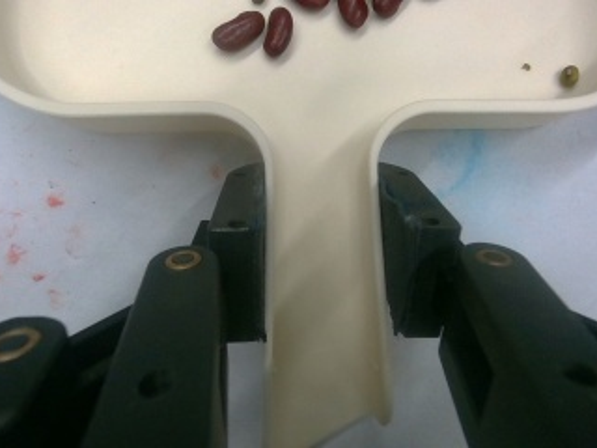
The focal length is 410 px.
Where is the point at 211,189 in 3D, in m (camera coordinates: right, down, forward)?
(-0.024, -0.010, 0.112)

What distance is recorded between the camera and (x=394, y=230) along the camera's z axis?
0.074 metres

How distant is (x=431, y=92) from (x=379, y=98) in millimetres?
13

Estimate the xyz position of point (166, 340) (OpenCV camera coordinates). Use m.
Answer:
(-0.015, 0.013, 0.046)

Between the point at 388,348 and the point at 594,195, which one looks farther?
the point at 594,195

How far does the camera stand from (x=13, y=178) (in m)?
0.113

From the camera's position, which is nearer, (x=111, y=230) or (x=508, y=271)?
(x=508, y=271)

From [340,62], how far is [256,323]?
7.0cm

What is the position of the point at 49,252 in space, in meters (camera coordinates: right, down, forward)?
(-0.068, 0.008, 0.110)

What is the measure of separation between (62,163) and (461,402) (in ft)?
0.374

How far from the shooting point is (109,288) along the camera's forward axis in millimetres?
109

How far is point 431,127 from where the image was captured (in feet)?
0.322

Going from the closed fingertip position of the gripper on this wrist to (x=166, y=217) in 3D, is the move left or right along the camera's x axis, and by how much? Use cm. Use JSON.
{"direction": "left", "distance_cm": 4.0}

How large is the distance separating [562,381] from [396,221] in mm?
35

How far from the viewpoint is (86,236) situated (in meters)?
0.111

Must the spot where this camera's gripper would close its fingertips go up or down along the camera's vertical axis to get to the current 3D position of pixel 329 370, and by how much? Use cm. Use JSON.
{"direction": "down", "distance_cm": 3.9}

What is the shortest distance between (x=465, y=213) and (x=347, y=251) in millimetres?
37

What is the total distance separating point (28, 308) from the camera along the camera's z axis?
10.9 centimetres

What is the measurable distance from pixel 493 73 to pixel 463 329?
0.073m

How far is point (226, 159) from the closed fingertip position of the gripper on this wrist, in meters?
0.027

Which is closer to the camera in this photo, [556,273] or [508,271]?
[508,271]

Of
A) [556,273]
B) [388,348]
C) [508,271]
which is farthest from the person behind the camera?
[556,273]

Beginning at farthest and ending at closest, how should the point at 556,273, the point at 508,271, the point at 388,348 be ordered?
the point at 556,273, the point at 388,348, the point at 508,271

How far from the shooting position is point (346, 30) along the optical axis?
4.11 inches

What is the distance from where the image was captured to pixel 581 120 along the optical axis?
0.371 ft

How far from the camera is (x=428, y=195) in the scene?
76mm

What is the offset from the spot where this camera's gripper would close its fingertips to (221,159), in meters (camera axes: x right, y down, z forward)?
(-0.026, -0.013, 0.004)
